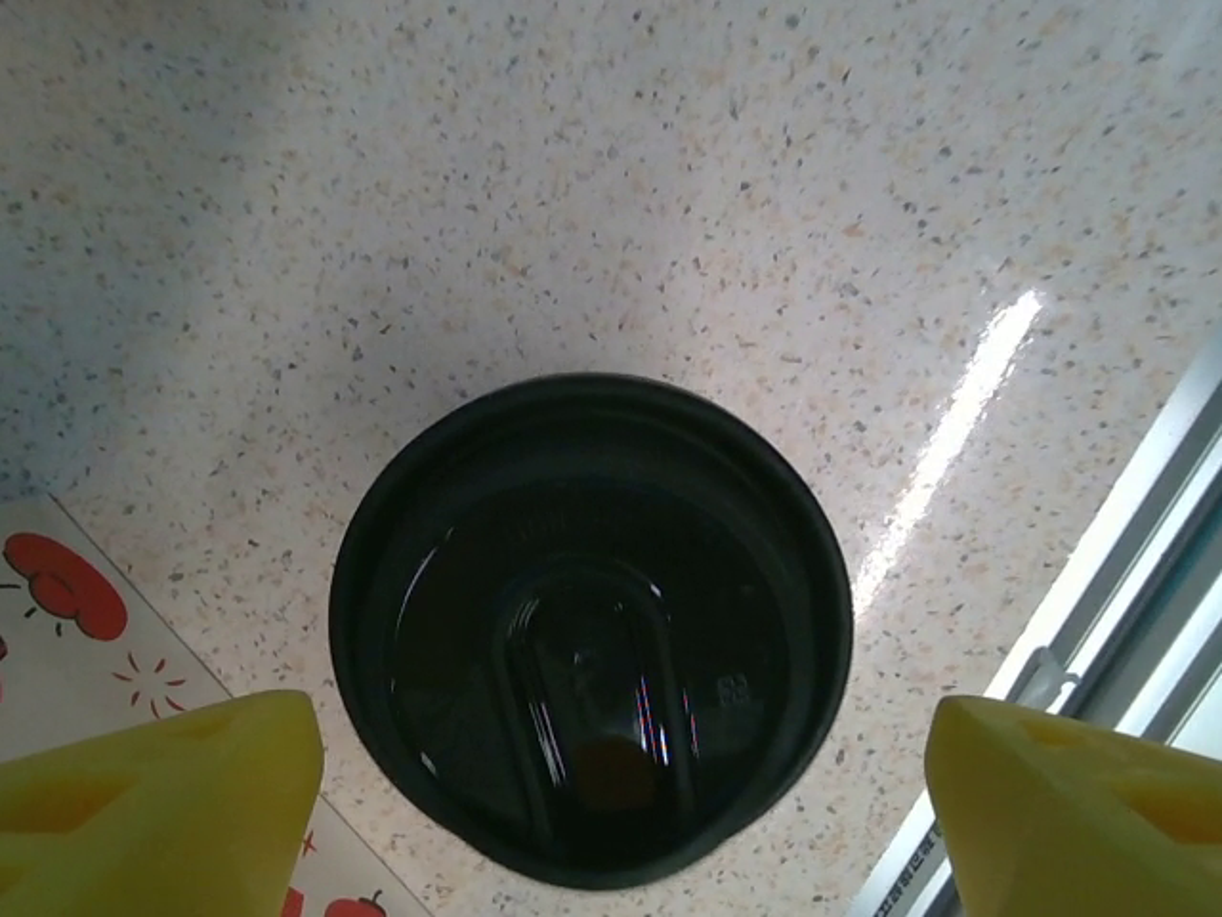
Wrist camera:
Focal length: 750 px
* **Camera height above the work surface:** 228 mm.
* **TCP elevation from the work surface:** 142 mm.
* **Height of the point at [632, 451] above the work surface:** 116 mm.
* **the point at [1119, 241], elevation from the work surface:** 0 mm.
